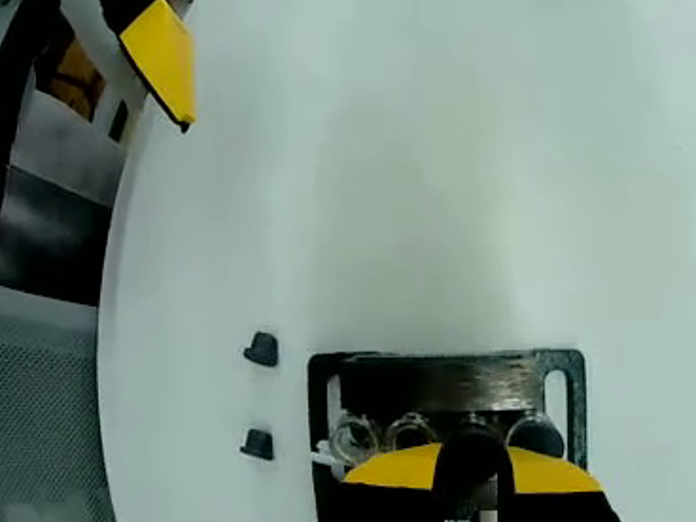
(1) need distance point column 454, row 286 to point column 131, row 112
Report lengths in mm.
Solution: 310 millimetres
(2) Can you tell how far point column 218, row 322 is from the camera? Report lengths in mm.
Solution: 230 millimetres
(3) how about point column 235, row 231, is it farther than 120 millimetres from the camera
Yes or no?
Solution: Yes
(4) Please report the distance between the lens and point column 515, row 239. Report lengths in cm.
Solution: 19.3 centimetres
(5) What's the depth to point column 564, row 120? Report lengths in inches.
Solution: 7.8 inches
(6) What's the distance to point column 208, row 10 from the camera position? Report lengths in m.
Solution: 0.316 metres
